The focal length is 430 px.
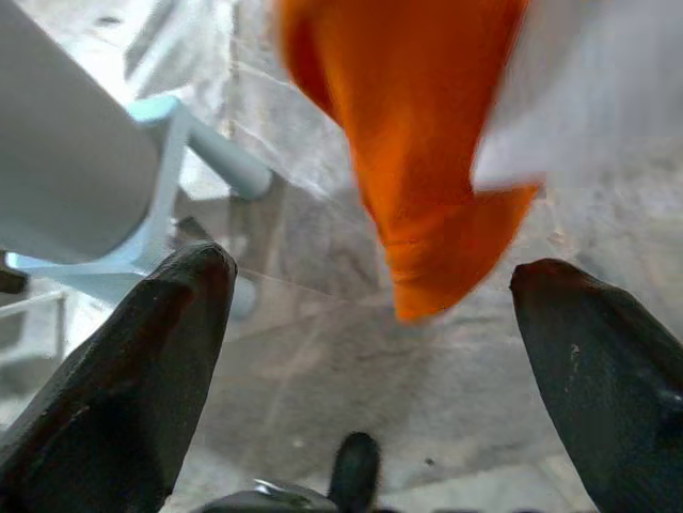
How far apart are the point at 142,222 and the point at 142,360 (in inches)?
26.61

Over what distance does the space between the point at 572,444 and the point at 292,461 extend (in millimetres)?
776

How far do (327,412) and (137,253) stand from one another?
1.365ft

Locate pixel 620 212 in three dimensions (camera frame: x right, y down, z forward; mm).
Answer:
(473, -67, 723)

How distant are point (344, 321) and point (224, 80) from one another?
722 mm

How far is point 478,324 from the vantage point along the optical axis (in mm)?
736

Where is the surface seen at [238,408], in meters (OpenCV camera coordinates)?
(-0.186, 0.298, 0.838)

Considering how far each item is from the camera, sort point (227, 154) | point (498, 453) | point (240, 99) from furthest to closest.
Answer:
point (240, 99), point (227, 154), point (498, 453)

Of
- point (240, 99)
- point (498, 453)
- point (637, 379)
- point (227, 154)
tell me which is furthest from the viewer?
point (240, 99)

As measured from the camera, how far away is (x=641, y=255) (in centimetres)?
69.3

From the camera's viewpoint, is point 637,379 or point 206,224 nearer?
point 637,379

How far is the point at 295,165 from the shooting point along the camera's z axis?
0.976 meters

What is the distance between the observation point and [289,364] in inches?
32.63

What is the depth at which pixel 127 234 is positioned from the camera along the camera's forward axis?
673 millimetres

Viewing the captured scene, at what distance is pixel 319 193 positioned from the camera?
36.56 inches

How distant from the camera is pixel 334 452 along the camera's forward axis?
749 millimetres

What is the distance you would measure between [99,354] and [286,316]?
81.4 cm

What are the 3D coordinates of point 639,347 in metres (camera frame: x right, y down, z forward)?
(0.044, 0.014, 0.063)

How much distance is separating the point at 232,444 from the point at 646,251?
78.6 centimetres

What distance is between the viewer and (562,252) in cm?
73.0

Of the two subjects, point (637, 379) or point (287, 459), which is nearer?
point (637, 379)

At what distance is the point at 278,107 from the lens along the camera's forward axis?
1.047 metres
